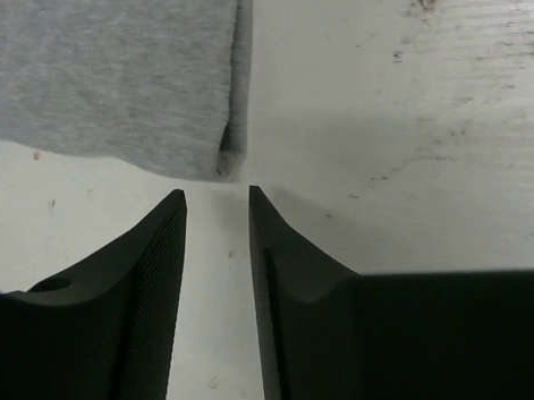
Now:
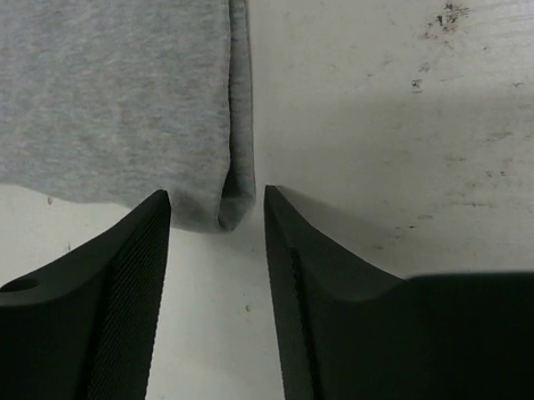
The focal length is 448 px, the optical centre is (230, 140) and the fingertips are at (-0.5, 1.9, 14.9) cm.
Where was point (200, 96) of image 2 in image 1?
[203, 57]
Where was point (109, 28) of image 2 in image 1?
out of view
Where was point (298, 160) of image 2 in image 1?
[288, 119]
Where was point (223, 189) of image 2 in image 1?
[221, 139]
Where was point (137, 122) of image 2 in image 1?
[139, 79]
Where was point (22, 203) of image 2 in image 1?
[4, 158]
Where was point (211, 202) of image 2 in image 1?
[209, 150]
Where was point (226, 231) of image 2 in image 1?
[220, 177]
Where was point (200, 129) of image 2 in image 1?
[201, 86]
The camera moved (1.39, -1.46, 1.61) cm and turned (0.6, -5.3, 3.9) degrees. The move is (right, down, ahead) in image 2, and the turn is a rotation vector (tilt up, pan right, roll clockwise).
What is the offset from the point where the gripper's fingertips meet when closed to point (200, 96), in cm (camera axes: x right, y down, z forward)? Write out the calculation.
Same point in image 1: (203, 57)
Lens distortion: small
With the camera's turn undone = (203, 57) rotated by (-0.6, 5.3, -3.9) degrees = (239, 63)
Disparity in x = 239 − 200 = 39 px
Pixels from centre = 239 − 230 = 9 px
Depth = (focal length × move right − pixels from centre × move ahead) / disparity = (448 × 1.39 − 9 × 1.61) / 39 = (622.72 − 14.49) / 39 = 608.23 / 39 = 15.6 cm
Right of the camera = (x − centre x) × depth / focal length = (200 − 230) × 15.6 / 448 = -1.0 cm
Down from the camera = (y − centre y) × depth / focal length = (96 − 140) × 15.6 / 448 = -1.5 cm
Offset = (right, down, depth) − fingertips = (-1.0, -1.5, 15.6) − (-0.5, 1.9, 14.9) = (-0.5, -3.4, 0.7) cm
Is that point where the fingertips would close? no
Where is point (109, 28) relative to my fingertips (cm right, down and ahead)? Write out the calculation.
Same point in image 1: out of view, so can't triangulate
Depth by eye ≈ 18.5 cm
Right of the camera = (x − centre x) × depth / focal length = (109 − 230) × 18.5 / 448 = -5.0 cm
Down from the camera = (y − centre y) × depth / focal length = (28 − 140) × 18.5 / 448 = -4.6 cm
Offset = (right, down, depth) − fingertips = (-5.0, -4.6, 18.5) − (-0.5, 1.9, 14.9) = (-4.5, -6.5, 3.6) cm
Is that point where the fingertips would close? no
